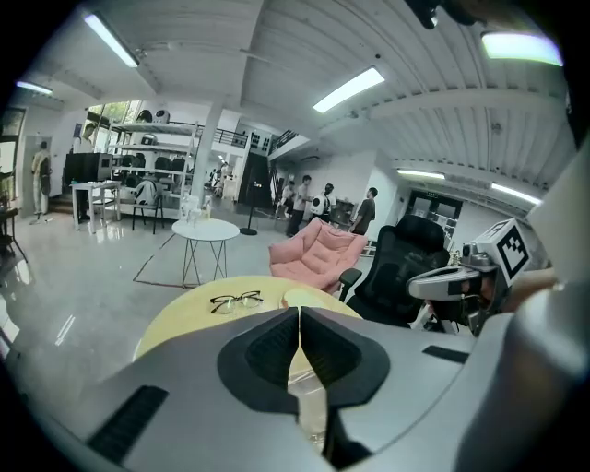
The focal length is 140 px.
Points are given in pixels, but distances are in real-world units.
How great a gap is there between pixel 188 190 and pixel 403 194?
19.047 ft

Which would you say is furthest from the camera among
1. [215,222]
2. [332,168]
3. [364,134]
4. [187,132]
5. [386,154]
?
[332,168]

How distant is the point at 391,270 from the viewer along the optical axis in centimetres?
84.1

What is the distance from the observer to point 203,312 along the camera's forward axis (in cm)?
28.3

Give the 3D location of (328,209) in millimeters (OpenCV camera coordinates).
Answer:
(653, -567, 2752)

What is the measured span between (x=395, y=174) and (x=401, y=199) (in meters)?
0.88

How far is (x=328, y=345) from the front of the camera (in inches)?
2.93

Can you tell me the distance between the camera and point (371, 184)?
3120 mm

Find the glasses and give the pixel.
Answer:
(236, 299)

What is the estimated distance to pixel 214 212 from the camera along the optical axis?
2933 mm

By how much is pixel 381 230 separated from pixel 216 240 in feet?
3.74

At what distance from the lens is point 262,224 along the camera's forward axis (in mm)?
3378

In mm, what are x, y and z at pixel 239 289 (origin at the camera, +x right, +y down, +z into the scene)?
(-180, 165, 405)

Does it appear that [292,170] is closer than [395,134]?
No

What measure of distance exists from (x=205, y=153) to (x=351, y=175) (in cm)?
353.2

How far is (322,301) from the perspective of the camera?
0.41m

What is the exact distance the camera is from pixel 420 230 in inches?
29.34

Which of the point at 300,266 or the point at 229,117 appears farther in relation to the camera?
the point at 229,117
